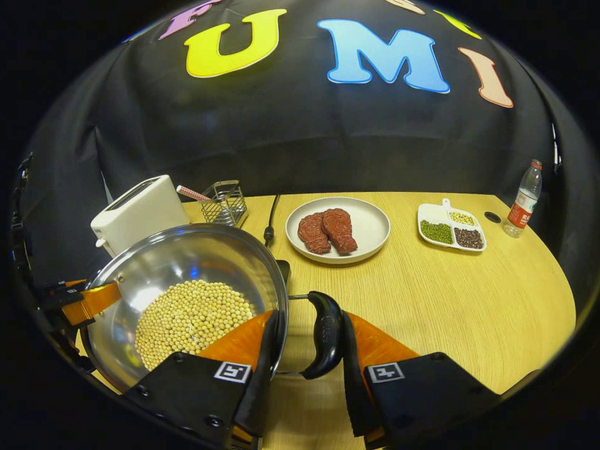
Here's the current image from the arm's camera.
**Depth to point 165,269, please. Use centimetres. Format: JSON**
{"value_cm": 22.4}

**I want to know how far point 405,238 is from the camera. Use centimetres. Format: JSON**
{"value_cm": 37.1}

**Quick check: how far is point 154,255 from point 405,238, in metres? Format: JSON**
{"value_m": 0.444}

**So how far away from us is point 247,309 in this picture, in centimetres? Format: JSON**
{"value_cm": 19.0}

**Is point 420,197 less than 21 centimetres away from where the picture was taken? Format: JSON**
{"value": false}

